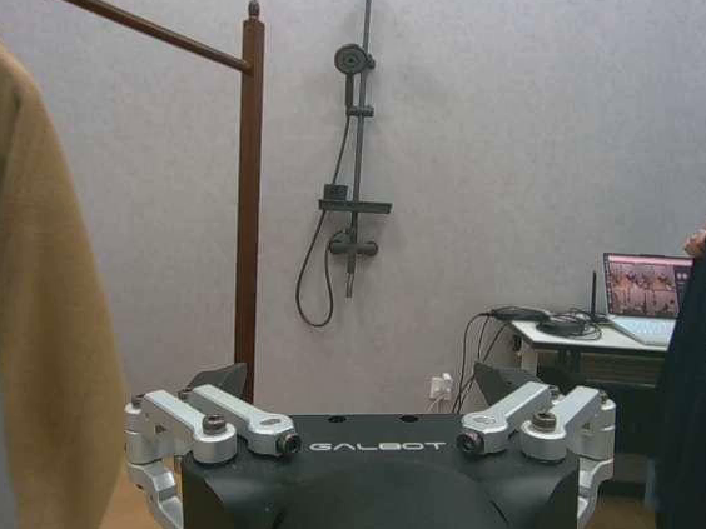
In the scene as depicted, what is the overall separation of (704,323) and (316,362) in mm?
1359

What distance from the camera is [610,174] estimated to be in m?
1.940

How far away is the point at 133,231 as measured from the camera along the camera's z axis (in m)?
2.051

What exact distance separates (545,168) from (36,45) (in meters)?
2.140

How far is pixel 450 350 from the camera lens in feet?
6.692

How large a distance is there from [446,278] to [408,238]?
0.729 feet

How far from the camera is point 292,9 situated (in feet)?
6.329

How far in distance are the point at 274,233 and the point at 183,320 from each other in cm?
54.8

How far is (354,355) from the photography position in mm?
2060

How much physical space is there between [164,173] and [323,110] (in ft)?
2.323

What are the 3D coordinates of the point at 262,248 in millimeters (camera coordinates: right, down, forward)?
(-375, -66, 2031)

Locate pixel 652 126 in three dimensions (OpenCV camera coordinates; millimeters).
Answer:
(1151, -529, 1915)

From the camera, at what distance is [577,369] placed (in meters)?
1.538

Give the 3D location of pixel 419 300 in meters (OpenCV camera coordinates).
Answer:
(0.272, 0.149, 2.024)

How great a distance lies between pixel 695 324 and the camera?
117.5 centimetres

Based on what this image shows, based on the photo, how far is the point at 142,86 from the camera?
1.988 metres

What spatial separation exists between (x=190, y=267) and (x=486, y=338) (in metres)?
1.250

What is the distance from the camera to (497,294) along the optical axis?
2.008 meters
